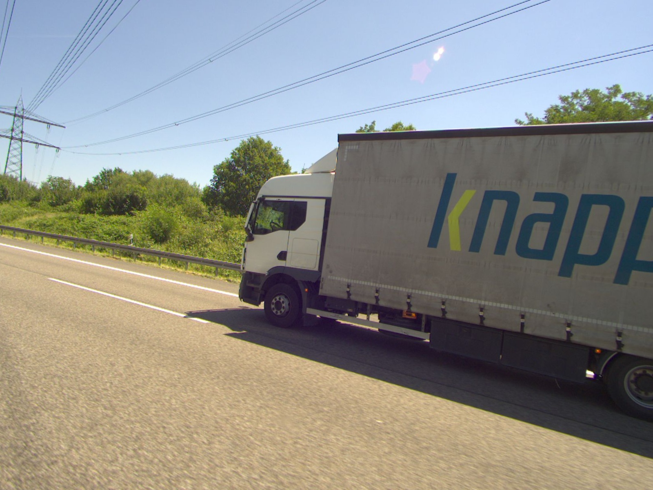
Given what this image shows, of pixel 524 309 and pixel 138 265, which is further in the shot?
pixel 138 265

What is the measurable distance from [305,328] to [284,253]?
1.54 meters

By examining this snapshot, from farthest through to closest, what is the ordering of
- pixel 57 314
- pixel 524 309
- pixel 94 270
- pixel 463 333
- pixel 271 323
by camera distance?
pixel 94 270
pixel 271 323
pixel 463 333
pixel 57 314
pixel 524 309

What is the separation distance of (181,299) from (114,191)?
3361 cm

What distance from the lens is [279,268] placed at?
830 cm

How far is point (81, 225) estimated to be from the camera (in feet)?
103

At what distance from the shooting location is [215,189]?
191 ft

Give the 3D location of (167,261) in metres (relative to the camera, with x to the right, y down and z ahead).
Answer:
(-8.86, 0.90, 22.21)

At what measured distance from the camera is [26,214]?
37.4m

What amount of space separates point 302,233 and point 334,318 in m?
1.74

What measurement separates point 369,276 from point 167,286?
7975 mm

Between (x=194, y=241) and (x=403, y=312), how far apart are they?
19.7 meters

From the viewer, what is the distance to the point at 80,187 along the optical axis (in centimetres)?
4689

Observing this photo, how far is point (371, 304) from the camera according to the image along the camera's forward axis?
703cm

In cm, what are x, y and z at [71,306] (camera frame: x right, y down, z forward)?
(-482, 112, 748)

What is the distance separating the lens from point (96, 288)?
33.8 ft

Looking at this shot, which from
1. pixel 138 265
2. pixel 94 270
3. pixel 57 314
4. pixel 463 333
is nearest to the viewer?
pixel 57 314

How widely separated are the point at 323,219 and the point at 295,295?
61.5 inches

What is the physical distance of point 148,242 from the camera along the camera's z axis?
930 inches

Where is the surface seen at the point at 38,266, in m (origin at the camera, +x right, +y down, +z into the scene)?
(-9.68, 0.70, 13.31)

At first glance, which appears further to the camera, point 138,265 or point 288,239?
point 138,265

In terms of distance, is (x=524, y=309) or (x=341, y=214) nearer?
(x=524, y=309)

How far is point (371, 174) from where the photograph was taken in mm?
7249
